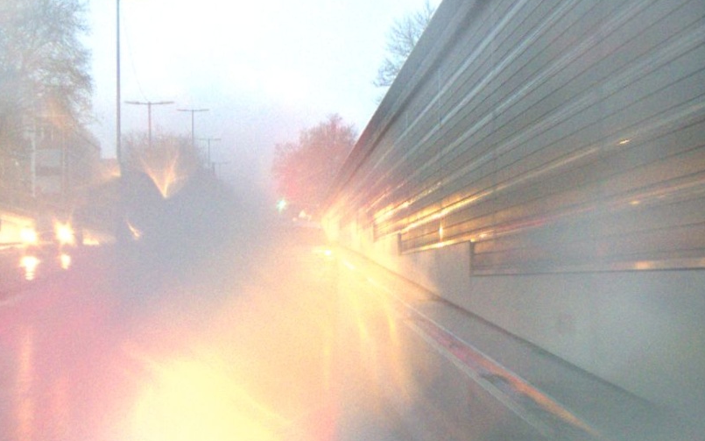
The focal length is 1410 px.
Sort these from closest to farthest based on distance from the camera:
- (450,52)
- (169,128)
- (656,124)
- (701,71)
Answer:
1. (701,71)
2. (656,124)
3. (450,52)
4. (169,128)

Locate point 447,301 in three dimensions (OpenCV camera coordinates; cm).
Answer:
(165, 134, 2458)

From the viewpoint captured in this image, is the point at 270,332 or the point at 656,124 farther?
the point at 270,332

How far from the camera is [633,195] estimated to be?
38.7 feet

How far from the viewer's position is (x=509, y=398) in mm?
12664

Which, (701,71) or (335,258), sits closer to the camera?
(701,71)

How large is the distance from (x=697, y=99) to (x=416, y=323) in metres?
11.5

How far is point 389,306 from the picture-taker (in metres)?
25.6

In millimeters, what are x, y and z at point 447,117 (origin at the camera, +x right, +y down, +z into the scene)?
(1634, -1712, 24549)

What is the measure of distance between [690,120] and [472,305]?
11153 millimetres

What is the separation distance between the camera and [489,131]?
64.4ft

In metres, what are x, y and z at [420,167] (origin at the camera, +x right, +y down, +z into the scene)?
(1.38, -1.03, 28.59)

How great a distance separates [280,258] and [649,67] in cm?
1354

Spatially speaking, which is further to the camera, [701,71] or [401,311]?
[401,311]

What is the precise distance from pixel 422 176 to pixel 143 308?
1483 inches

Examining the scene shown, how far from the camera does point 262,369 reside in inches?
955

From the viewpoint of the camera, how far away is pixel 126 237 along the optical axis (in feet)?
210

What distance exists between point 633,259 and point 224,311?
1296 cm

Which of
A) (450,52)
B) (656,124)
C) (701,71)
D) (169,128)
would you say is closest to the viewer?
(701,71)

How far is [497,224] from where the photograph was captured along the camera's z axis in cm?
1891

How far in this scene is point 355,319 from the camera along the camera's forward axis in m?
24.3

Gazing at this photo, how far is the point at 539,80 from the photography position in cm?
1598

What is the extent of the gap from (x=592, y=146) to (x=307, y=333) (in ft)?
38.1
